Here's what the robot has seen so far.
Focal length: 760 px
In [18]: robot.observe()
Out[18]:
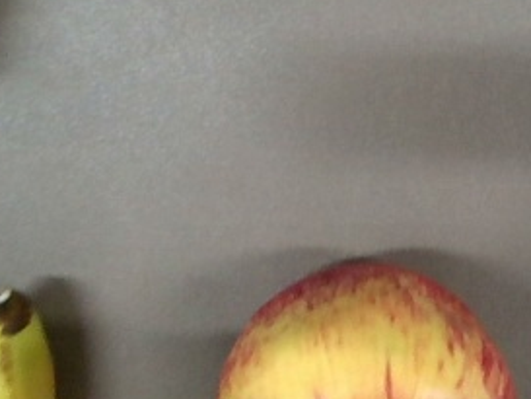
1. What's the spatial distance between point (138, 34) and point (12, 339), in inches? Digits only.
3.3
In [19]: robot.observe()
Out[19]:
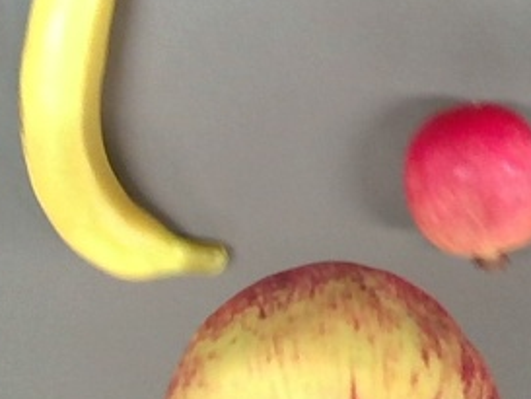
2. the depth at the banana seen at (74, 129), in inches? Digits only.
15.7
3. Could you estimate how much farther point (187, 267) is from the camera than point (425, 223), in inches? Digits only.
2.8
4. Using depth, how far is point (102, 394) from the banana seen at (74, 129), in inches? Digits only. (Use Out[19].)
6.9
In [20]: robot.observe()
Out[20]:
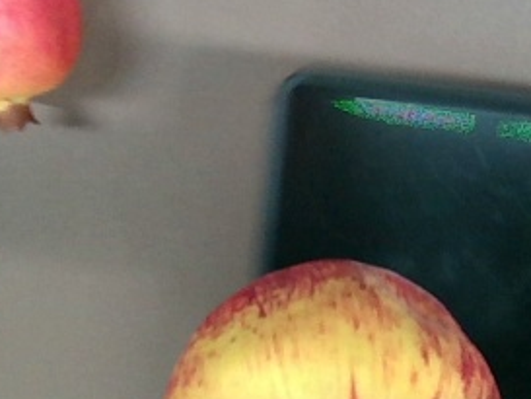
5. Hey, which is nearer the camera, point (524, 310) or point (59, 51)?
point (59, 51)
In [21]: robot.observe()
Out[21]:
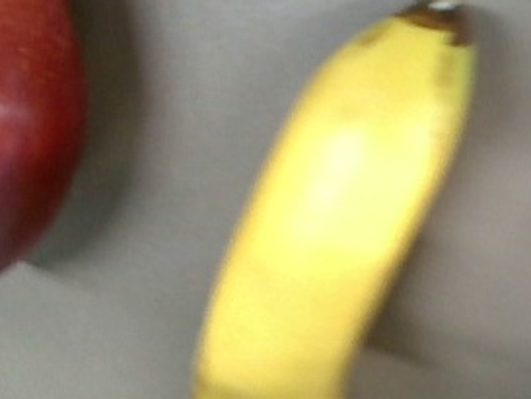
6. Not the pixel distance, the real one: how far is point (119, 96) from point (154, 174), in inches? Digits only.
0.9
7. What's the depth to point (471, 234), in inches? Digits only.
7.3
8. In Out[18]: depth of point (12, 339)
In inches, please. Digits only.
7.7
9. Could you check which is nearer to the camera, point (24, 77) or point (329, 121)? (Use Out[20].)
point (24, 77)
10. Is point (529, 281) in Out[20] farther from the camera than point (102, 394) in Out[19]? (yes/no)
No.
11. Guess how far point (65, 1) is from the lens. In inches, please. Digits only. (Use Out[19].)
14.9
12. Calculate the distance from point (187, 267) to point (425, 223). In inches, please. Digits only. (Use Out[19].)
5.6
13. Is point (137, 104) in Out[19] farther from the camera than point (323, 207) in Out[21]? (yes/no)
Yes.
